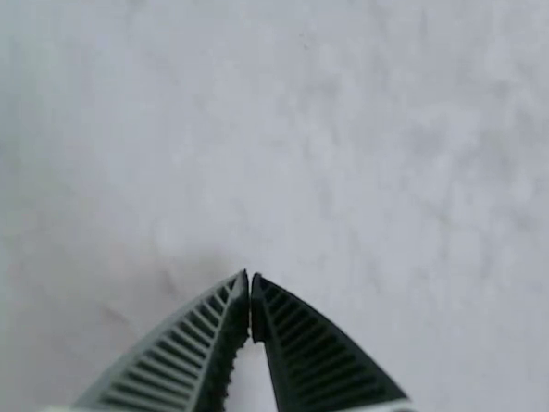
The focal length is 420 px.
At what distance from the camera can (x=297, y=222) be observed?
140mm

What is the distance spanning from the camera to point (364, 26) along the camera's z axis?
0.496ft

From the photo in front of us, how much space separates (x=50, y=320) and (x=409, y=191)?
0.13m

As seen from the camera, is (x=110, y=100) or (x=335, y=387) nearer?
(x=335, y=387)

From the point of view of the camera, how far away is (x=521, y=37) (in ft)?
0.48

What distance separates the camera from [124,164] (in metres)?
0.15

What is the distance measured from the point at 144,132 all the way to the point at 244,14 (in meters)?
0.06

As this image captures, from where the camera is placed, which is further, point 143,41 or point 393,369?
point 143,41

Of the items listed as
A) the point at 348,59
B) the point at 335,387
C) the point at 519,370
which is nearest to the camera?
the point at 335,387

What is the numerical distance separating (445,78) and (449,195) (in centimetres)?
4.1

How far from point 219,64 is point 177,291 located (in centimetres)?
8.1

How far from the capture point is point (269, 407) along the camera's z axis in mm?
130

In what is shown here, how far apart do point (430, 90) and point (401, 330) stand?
8.1 cm

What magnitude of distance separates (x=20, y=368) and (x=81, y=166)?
0.07 metres

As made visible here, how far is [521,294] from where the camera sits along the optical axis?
0.433 feet

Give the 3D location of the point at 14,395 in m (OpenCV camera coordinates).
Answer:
(-0.085, 0.062, 0.135)

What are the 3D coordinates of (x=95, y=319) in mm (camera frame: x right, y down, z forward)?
(-59, 37, 137)

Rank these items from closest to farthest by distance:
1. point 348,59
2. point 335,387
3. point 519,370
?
point 335,387, point 519,370, point 348,59

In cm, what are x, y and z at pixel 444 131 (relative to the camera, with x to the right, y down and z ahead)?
(5.8, -2.5, 14.3)

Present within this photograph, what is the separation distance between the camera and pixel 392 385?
85mm

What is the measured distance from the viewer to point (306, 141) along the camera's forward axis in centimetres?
14.5

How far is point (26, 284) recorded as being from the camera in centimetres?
14.1
